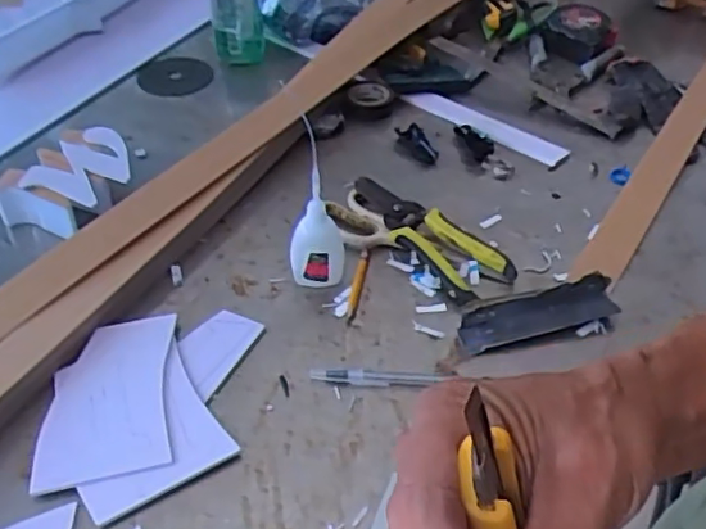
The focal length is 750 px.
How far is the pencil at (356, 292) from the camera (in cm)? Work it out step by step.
Edges: (366, 249), (347, 324)
Physical size across the line of sight: about 6.6 cm
Apparent size = sqrt((366 - 347)^2 + (324 - 249)^2) = 77 px
Depth = focal length * physical size / apparent size = 750 * 6.6 / 77 = 64.3 cm
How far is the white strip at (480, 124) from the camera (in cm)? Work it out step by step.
Edges: (409, 94), (562, 160)
Physical size across the line of sight: about 18.4 cm
Apparent size = sqrt((562 - 409)^2 + (160 - 94)^2) = 167 px
Depth = focal length * physical size / apparent size = 750 * 18.4 / 167 = 82.6 cm
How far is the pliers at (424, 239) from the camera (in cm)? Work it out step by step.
Edges: (357, 178), (508, 285)
Physical size across the line of sight: about 16.8 cm
Apparent size = sqrt((508 - 357)^2 + (285 - 178)^2) = 185 px
Depth = focal length * physical size / apparent size = 750 * 16.8 / 185 = 68.1 cm
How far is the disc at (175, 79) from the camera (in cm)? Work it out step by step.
Edges: (136, 77), (214, 77)
Physical size across the line of sight: about 9.4 cm
Apparent size = 214 - 136 = 78 px
Depth = focal length * physical size / apparent size = 750 * 9.4 / 78 = 90.4 cm
